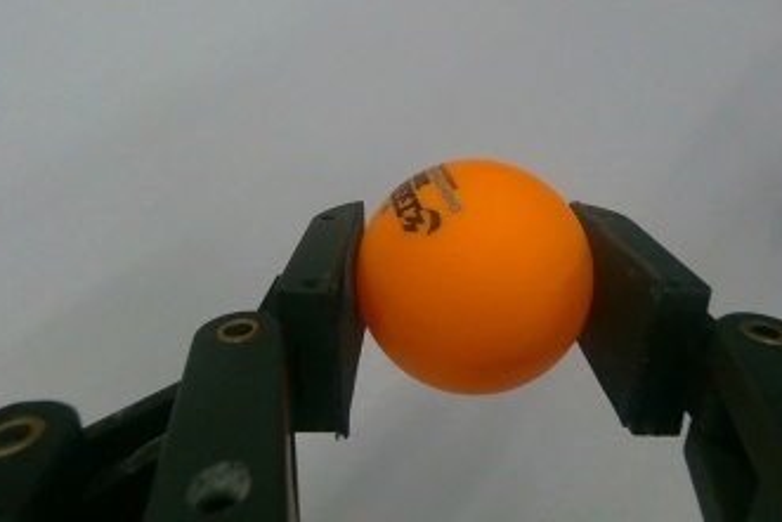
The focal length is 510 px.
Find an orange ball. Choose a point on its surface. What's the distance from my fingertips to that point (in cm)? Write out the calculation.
Where the fingertips would meet: pixel (459, 247), depth: about 11.2 cm
Orange ball: pixel (473, 256), depth: about 8.0 cm
Ahead = object depth - fingertip depth = 8.0 - 11.2 = -3.2 cm
Right of the fingertips: about -0.1 cm
Down from the fingertips: about 0.1 cm
Distance = sqrt(ahead^2 + right^2 + down^2) = sqrt((-3.2)^2 + (-0.1)^2 + 0.1^2) = 3.2 cm
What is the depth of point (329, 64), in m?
0.23
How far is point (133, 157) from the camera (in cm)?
19.9
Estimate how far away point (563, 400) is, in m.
0.19
